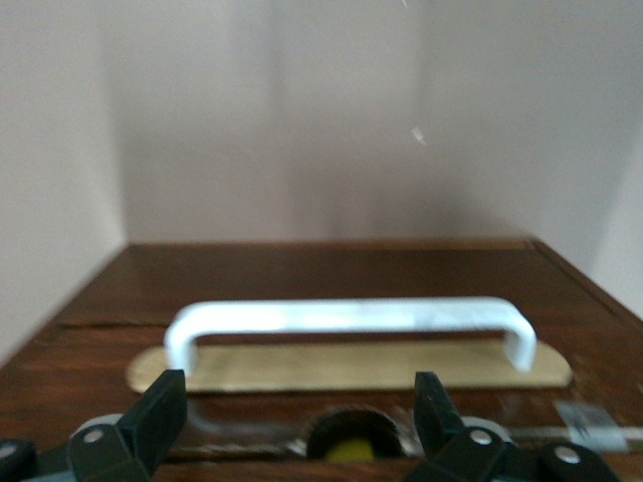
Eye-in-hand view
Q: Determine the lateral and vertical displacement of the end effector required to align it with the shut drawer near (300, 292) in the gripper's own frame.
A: left: 0.5 cm, then up: 2.4 cm
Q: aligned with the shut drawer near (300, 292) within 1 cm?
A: no
